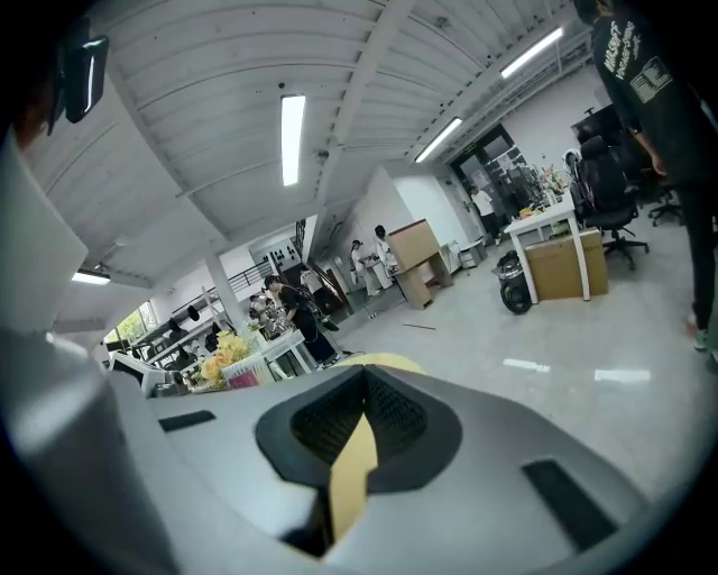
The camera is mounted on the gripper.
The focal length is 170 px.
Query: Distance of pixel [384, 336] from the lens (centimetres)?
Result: It's about 238cm away.
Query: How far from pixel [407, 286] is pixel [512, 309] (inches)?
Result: Somewhere around 60in.
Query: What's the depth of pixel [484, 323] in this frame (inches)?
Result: The camera is 56in from pixel [484, 323].
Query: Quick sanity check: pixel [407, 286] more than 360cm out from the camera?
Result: No.
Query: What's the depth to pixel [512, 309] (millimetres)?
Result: It's about 1222mm away.
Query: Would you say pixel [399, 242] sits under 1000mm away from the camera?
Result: No.
